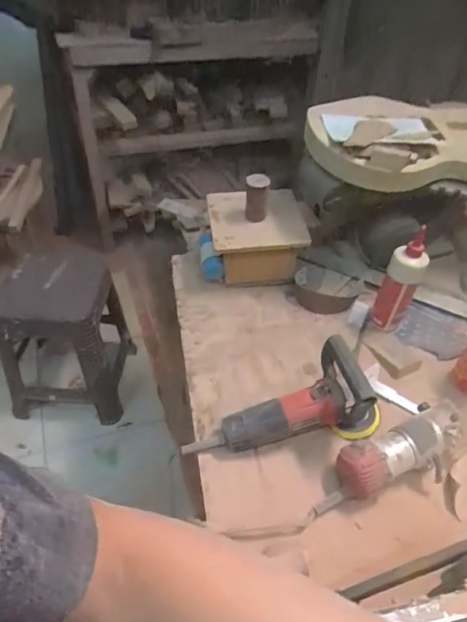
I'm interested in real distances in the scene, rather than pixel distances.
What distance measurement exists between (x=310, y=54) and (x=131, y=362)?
4.256ft

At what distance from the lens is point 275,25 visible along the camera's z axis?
56.99 inches

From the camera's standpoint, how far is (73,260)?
159.9cm

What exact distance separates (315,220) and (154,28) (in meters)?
0.842

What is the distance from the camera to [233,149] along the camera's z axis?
210.3 cm

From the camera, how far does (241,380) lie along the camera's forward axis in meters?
0.869

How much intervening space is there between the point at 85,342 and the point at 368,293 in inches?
31.96

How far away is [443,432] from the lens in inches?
30.22

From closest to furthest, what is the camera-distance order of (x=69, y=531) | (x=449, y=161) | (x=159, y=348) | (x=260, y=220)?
(x=69, y=531) < (x=449, y=161) < (x=260, y=220) < (x=159, y=348)

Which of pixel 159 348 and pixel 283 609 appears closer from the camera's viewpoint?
pixel 283 609

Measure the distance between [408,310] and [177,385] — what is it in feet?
3.078

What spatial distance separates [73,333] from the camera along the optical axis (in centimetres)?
132.1

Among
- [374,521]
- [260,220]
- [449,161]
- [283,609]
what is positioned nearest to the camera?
[283,609]

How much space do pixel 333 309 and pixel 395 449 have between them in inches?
14.78

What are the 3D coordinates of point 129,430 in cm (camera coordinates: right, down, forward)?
(-35.8, 41.0, 158.3)

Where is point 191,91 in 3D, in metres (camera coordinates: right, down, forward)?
(-0.153, -0.806, 1.695)

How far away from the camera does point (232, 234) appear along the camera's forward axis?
97.3cm

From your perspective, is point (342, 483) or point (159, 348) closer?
point (342, 483)

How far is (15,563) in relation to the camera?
223 millimetres

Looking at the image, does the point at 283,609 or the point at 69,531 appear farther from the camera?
the point at 283,609

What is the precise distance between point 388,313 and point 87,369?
93.8 centimetres

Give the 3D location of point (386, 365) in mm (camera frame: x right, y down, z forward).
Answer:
(306, 109, 923)

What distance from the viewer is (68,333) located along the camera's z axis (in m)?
1.314
